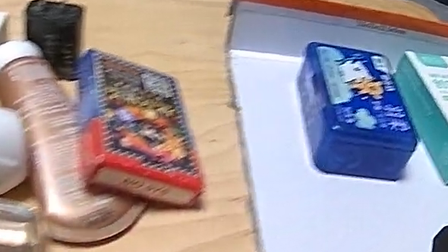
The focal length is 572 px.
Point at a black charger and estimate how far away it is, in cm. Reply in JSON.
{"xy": [52, 33], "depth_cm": 32.2}
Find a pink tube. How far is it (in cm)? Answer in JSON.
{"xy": [55, 150], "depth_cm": 27.2}
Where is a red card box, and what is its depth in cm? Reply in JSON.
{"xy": [143, 131], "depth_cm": 27.6}
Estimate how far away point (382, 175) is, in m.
0.307
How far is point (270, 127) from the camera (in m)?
0.333
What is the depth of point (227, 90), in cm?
35.8
